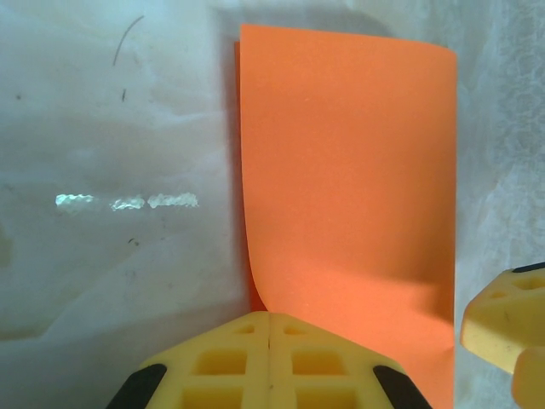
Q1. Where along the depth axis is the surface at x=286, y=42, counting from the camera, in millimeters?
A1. 95 millimeters

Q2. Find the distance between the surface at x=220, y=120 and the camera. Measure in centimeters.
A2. 8.8 centimeters

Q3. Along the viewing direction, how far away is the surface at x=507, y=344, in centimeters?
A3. 9.9 centimeters

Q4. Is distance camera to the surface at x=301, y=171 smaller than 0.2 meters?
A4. Yes

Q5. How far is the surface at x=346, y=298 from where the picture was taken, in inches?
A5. 4.5 inches

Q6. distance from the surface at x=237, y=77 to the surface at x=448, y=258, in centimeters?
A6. 10.8 centimeters

